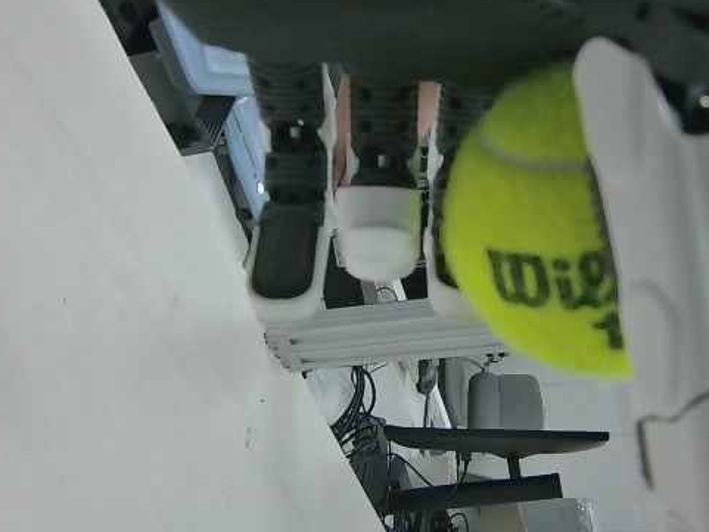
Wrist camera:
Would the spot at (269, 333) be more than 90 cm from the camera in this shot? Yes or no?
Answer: no
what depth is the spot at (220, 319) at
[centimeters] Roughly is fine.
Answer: 65 cm
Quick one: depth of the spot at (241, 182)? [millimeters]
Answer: 850 mm
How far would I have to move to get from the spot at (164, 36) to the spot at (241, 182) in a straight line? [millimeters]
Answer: 257 mm
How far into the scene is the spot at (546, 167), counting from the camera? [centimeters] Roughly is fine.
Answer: 10 cm
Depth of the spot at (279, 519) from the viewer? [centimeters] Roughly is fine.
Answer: 72 cm
